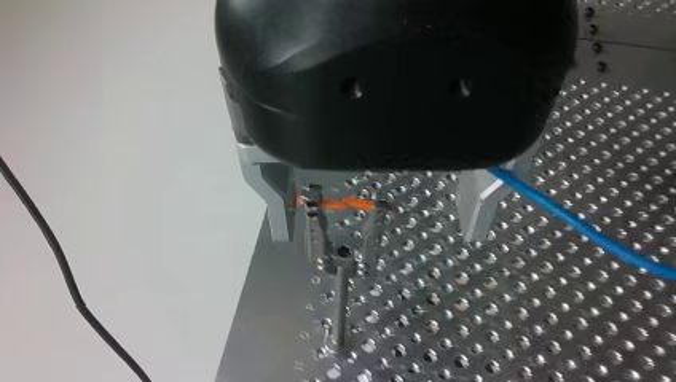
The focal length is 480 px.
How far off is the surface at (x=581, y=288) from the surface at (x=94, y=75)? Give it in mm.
approx. 467 millimetres

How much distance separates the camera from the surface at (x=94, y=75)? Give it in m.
approx. 0.472 metres

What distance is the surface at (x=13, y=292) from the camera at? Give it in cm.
approx. 34.4 centimetres

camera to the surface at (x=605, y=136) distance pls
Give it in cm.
approx. 43.3 centimetres

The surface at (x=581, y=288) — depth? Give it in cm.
approx. 34.7 centimetres

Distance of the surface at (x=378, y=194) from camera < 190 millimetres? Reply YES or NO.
NO

